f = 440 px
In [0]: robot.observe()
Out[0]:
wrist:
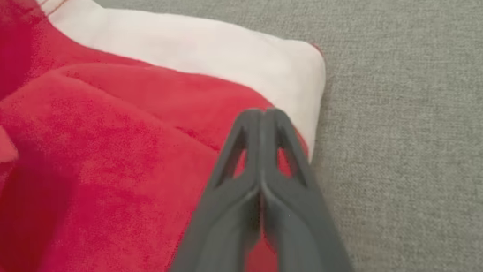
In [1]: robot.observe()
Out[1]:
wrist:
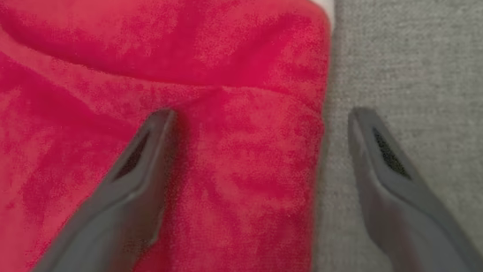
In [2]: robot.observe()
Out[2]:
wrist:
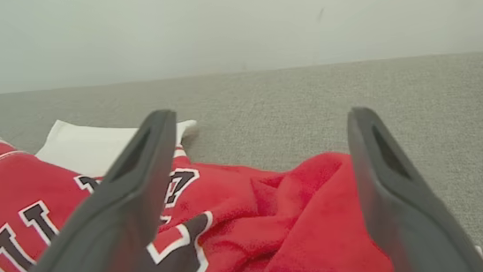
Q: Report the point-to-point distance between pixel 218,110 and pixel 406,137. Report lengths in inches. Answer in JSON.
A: {"result_in": 6.1}
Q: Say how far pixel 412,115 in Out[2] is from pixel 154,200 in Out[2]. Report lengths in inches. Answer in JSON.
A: {"result_in": 9.9}
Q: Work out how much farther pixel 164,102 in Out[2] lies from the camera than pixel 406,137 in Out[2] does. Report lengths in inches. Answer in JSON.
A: {"result_in": 4.6}
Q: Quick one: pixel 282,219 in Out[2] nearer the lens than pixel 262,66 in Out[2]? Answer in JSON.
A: {"result": true}
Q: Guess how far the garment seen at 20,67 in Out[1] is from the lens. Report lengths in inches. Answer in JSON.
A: {"result_in": 4.2}
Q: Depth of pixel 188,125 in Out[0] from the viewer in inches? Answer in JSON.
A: {"result_in": 5.7}
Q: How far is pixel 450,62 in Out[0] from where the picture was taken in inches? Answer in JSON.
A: {"result_in": 6.5}
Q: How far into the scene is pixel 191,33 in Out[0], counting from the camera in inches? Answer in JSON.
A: {"result_in": 6.5}
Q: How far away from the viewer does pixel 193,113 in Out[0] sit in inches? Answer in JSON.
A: {"result_in": 5.7}
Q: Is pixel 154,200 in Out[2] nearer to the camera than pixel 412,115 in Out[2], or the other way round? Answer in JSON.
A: {"result": "pixel 154,200 in Out[2]"}
